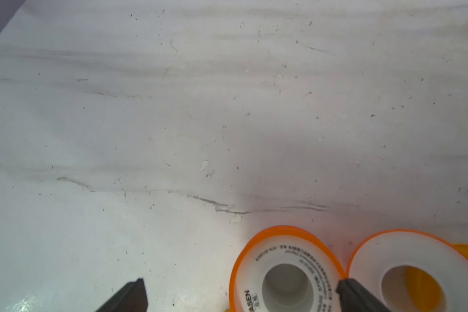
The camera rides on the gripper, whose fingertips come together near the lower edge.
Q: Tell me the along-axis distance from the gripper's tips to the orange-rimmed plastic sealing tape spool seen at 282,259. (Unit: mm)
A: 38
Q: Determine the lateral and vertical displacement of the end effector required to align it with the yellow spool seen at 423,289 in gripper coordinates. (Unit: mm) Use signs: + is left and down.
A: -123, 45
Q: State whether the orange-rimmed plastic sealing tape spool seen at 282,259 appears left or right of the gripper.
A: right
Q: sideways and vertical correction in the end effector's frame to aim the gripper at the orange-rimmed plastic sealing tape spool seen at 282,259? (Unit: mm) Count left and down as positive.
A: -27, 23
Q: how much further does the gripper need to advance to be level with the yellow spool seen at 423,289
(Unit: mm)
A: 35
